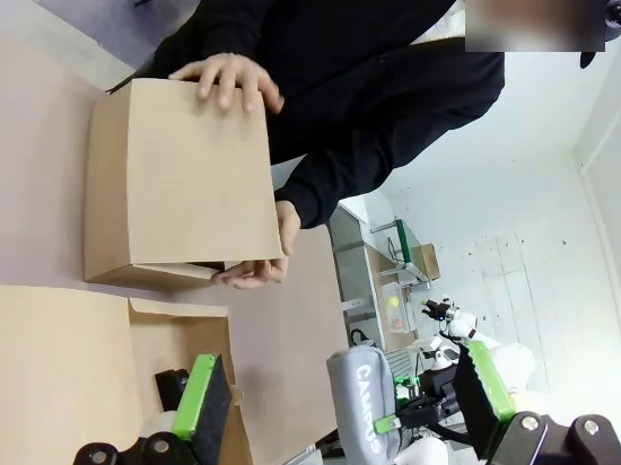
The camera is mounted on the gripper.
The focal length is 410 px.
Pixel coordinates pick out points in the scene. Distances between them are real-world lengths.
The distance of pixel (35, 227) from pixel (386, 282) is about 1.960 m.
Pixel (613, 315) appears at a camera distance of 2.680 m.
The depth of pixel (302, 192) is 0.650 m.
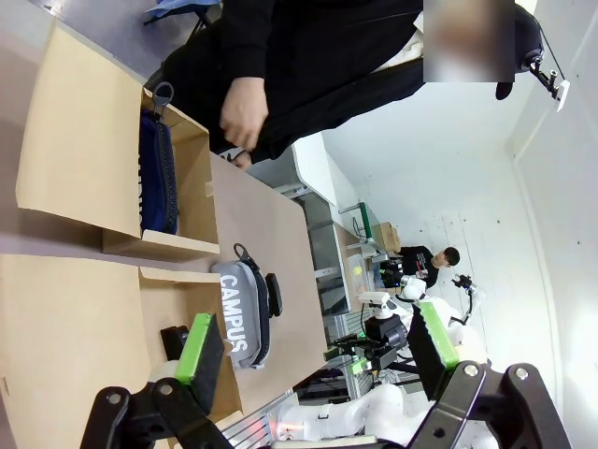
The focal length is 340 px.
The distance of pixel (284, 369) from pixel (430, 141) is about 2.810 m.
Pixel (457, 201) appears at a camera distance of 3.224 m.
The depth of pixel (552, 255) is 2.598 m.
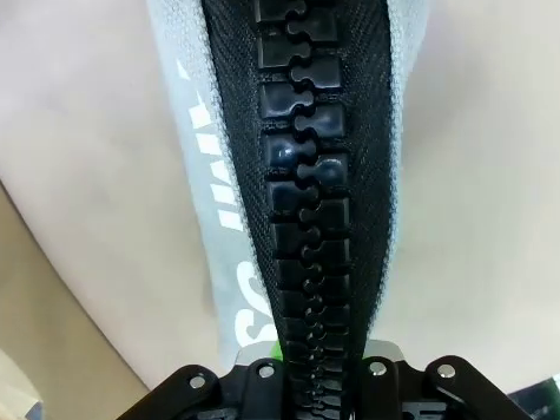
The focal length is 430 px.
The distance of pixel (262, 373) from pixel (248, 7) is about 0.083 m.
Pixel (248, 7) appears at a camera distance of 0.062 m.
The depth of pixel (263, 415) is 0.088 m.
